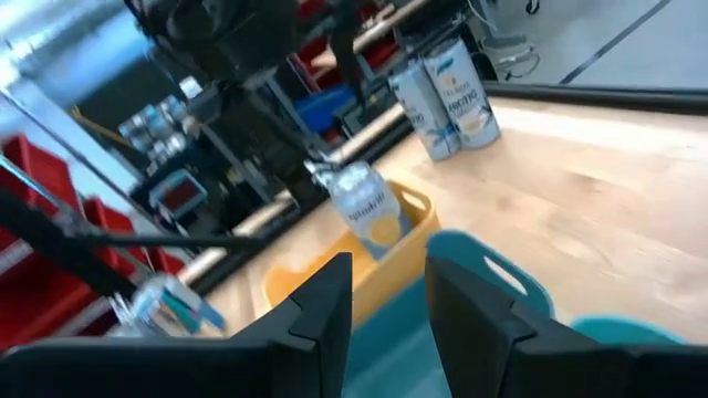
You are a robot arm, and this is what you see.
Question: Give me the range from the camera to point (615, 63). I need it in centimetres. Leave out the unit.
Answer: 200.6

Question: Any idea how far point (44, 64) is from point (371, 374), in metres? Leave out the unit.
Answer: 4.203

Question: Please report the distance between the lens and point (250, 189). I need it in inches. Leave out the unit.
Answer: 119.2

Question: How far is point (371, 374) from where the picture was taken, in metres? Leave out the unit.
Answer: 0.344

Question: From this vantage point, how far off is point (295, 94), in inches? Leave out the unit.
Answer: 132.6

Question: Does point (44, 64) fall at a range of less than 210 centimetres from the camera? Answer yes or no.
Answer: No

